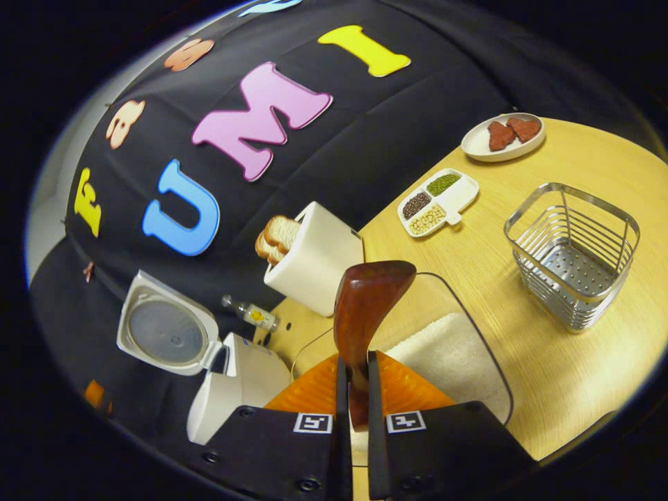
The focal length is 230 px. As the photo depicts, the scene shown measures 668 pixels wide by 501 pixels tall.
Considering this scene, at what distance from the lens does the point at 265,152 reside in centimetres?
55.6

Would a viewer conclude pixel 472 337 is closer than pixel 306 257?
Yes

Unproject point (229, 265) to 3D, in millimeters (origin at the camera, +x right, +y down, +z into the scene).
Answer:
(-370, 57, 729)

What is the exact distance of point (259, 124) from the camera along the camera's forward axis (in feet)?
1.674

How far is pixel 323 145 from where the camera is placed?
0.551 meters

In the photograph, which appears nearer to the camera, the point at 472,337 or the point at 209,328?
the point at 472,337

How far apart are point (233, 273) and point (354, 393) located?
2.429 ft

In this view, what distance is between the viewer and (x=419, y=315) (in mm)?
260

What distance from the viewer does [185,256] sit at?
68.2cm

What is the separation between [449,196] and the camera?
0.335 m

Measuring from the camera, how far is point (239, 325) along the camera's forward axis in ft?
2.687

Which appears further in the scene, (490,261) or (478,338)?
(490,261)

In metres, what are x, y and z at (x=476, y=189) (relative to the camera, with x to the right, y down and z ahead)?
(0.221, -0.111, 0.290)

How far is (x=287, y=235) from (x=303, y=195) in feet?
0.906

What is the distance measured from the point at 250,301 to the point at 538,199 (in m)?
0.884

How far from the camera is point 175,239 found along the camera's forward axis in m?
0.646

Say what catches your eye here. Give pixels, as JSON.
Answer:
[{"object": "chopstick holder", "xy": [574, 254]}]

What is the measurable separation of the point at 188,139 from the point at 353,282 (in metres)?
0.751
